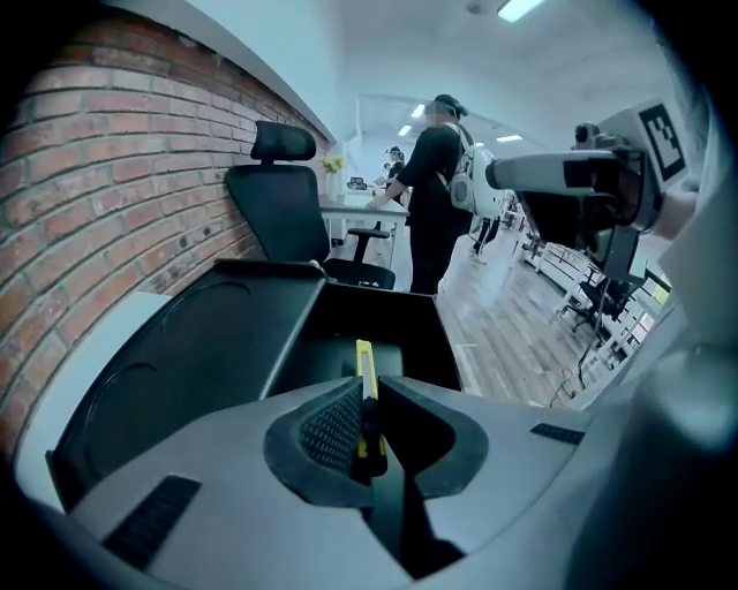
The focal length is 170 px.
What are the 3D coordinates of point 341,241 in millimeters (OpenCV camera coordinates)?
(-450, -716, 2552)

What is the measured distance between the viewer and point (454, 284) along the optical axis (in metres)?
2.02

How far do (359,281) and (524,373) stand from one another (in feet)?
4.78

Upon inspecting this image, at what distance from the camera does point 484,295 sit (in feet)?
6.09

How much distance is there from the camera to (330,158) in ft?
3.53

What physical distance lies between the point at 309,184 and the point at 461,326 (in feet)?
5.25

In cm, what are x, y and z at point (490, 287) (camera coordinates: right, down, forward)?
(154.3, -1.5, 200.2)

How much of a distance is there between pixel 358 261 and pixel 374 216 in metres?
0.30

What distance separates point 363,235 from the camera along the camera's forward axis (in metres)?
0.97

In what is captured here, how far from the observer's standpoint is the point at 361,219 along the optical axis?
1064 millimetres

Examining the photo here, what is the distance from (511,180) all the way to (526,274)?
11.290 feet

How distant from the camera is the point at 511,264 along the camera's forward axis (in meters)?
2.68

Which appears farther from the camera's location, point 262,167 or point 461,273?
point 461,273

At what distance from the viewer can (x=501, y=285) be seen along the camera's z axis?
6.791 ft

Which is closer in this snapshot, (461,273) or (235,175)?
(235,175)

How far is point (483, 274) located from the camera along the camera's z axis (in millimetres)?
2257

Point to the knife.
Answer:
(366, 380)

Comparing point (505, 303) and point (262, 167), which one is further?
point (505, 303)
